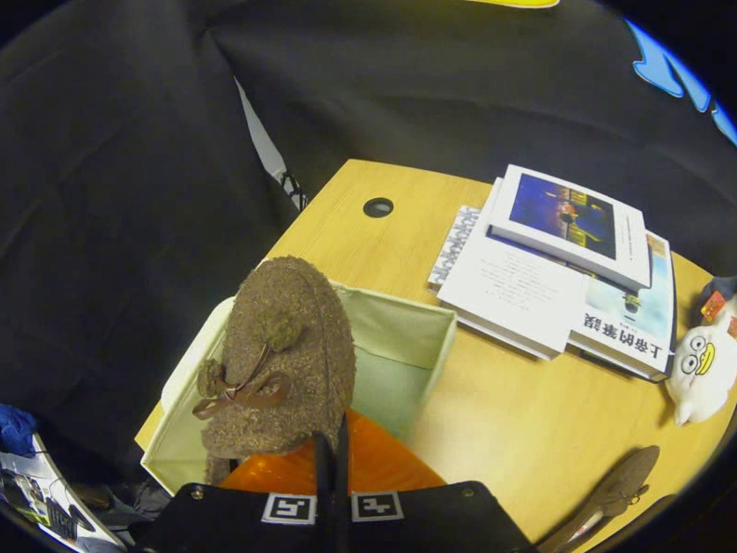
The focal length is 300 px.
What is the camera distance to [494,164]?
53.6cm

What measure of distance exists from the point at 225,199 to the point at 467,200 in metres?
0.63

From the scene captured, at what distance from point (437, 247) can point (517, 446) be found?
0.35 meters

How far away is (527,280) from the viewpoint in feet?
1.09

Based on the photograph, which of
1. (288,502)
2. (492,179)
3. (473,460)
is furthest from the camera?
(492,179)

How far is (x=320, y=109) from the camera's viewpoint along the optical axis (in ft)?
2.02

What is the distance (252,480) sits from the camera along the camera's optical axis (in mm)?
71

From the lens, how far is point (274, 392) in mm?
103

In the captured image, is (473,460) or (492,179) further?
(492,179)

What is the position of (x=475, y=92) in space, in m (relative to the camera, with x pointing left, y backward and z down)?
(-0.201, -0.426, -0.377)

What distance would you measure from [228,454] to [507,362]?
353 millimetres

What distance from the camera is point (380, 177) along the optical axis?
2.069 feet

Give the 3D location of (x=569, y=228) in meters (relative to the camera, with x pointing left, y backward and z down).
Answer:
(-0.267, -0.336, -0.076)

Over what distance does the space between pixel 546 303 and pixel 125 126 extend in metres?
0.86

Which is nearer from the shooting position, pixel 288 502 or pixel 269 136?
pixel 288 502

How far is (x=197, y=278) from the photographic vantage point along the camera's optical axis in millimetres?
789

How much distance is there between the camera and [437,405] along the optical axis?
0.33 meters

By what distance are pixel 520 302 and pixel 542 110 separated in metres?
0.39

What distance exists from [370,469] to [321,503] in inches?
1.03

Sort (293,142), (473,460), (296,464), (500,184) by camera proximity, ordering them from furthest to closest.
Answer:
1. (293,142)
2. (500,184)
3. (473,460)
4. (296,464)

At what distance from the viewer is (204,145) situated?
0.64 metres

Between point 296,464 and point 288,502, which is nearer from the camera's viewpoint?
point 288,502

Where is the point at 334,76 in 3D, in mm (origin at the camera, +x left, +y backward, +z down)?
(58, -518, -494)
